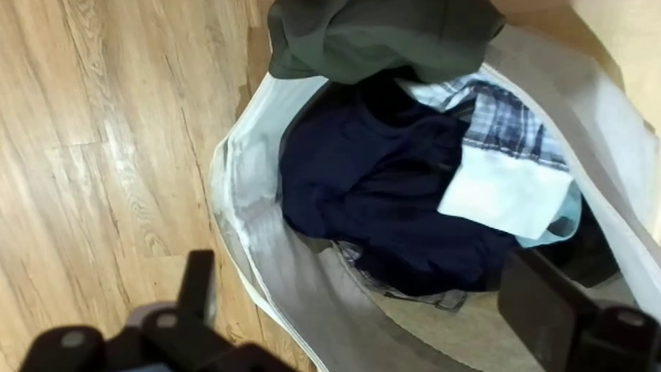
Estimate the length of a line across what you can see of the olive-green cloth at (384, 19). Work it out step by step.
True size ≈ 15.3 cm
Edge pixels: (268, 19), (502, 19)
Size in pixels = 502 - 268 = 234 px
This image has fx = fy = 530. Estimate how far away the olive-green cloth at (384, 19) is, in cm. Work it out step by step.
Distance = focal length * true size / size in pixels = 530 * 15.3 / 234 = 34.7 cm
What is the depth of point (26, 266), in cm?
145.9
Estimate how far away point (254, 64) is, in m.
1.117
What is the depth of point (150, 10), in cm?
109.0
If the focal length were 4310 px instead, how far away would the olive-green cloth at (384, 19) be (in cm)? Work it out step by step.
Distance = focal length * true size / size in pixels = 4310 * 15.3 / 234 = 281.8 cm
